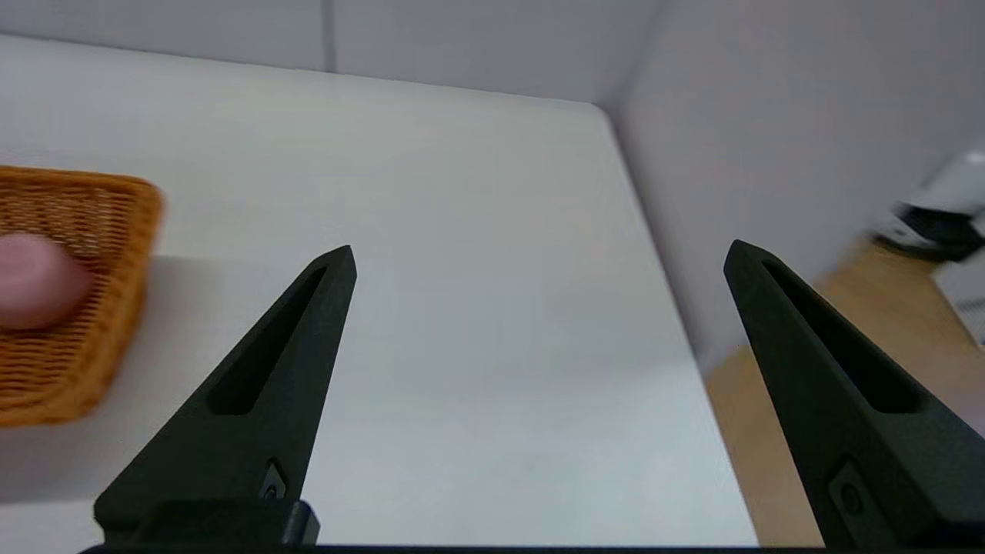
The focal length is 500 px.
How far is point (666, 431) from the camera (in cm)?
41.7
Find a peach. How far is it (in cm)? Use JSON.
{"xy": [35, 280], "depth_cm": 33.6}
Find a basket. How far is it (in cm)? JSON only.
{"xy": [115, 298], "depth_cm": 31.2}
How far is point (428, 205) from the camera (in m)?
0.525
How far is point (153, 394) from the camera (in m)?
0.353
